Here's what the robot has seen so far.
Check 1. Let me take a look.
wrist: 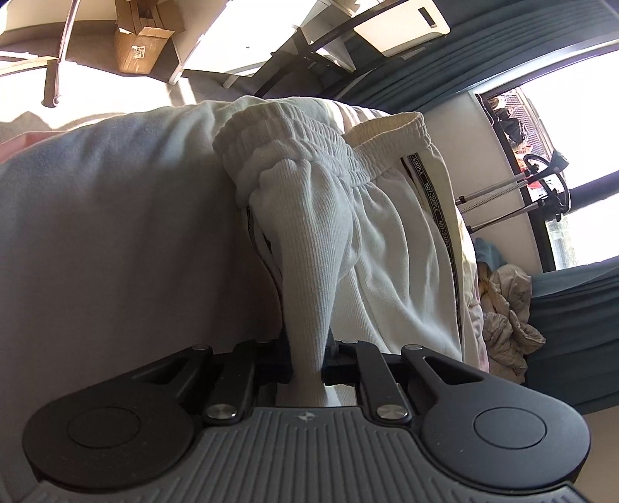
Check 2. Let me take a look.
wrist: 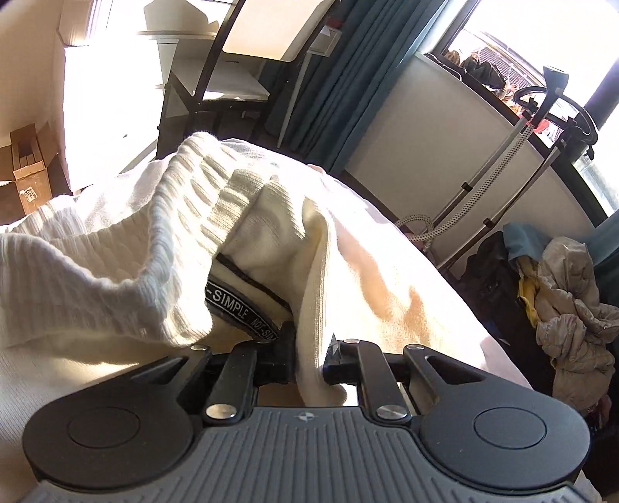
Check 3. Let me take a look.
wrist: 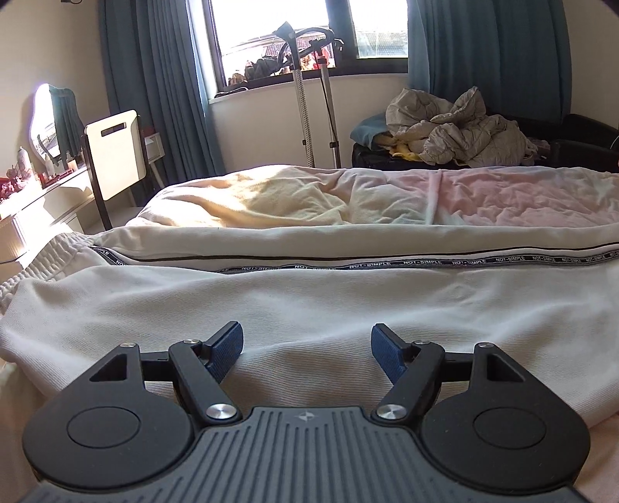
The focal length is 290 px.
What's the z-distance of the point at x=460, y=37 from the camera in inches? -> 41.7
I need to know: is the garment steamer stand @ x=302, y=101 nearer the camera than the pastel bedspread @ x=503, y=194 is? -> no
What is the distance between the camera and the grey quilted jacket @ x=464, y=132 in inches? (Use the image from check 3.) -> 39.0
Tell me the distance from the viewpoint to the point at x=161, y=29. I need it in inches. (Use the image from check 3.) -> 44.1
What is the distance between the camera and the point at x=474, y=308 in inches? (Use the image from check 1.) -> 21.1
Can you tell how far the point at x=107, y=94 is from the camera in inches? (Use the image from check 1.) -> 26.8
